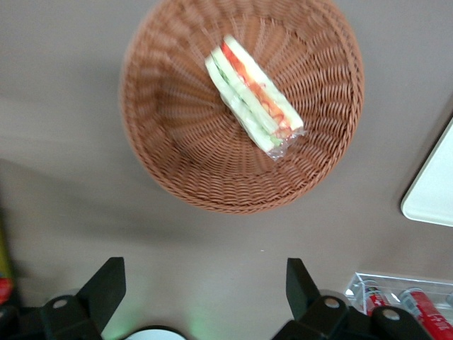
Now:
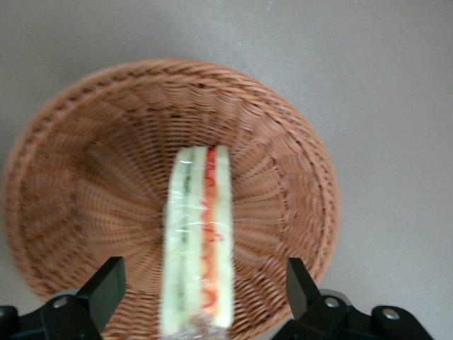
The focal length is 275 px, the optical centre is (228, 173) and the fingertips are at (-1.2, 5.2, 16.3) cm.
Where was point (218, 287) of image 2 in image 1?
[280, 108]
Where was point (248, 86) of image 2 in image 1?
out of view
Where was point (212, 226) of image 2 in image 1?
[254, 83]
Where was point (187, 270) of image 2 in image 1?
[258, 115]
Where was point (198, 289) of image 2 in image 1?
[270, 118]
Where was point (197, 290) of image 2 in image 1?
[270, 119]
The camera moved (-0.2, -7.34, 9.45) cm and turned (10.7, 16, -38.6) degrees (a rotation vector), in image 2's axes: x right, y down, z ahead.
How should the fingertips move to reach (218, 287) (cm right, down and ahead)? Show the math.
Same point in image 1: (280, 108)
Lens distortion: small
With the camera's turn undone = (280, 108) rotated by (-10.7, -16, 38.6) degrees = (219, 178)
Shift in y = 178 - 287 = -109 px
Pixels from centre = 178 - 173 = 5 px
Depth = (focal length * move down - pixels from centre * move ahead) / shift = (275 * (-7.34) - 5 * 9.45) / (-109) = (-2018.5 - 47.25) / (-109) = -2065.75 / (-109) = 19.0 cm
Right of the camera = (x - centre x) * depth / focal length = (218 - 228) * 19.0 / 275 = -0.7 cm
Down from the camera = (y - centre y) * depth / focal length = (287 - 173) * 19.0 / 275 = 7.9 cm
From the fingertips = (right, down, depth) - fingertips = (-0.7, 7.9, 19.0) - (-1.2, 5.2, 16.3) = (0.5, 2.7, 2.7) cm
Would closing now pinch that exact spot? no
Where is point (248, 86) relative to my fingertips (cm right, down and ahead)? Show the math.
Same point in image 1: out of view, so can't triangulate
Estimated depth ≈ 20.6 cm
Right of the camera = (x - centre x) * depth / focal length = (248 - 228) * 20.6 / 275 = 1.5 cm
Down from the camera = (y - centre y) * depth / focal length = (86 - 173) * 20.6 / 275 = -6.5 cm
From the fingertips = (right, down, depth) - fingertips = (1.5, -6.5, 20.6) - (-1.2, 5.2, 16.3) = (2.7, -11.7, 4.3) cm
Would closing now pinch that exact spot? no
